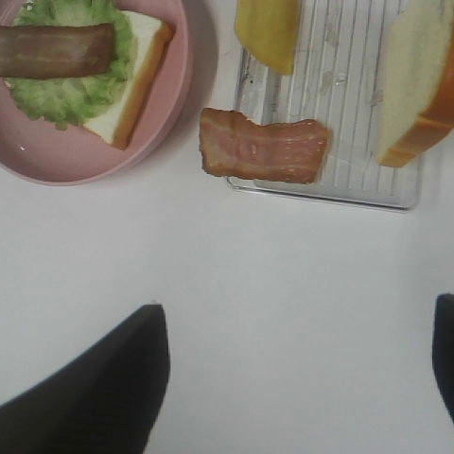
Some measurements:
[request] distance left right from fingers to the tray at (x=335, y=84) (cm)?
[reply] 3.8 cm to the right
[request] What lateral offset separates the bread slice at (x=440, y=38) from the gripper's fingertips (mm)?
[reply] 76 mm to the right
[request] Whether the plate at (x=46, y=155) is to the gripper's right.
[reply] nope
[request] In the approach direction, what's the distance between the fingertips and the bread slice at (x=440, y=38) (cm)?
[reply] about 15.1 cm
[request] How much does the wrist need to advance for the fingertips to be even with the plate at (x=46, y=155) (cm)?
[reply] about 28.9 cm
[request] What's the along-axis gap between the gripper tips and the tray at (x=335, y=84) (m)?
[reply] about 0.277 m
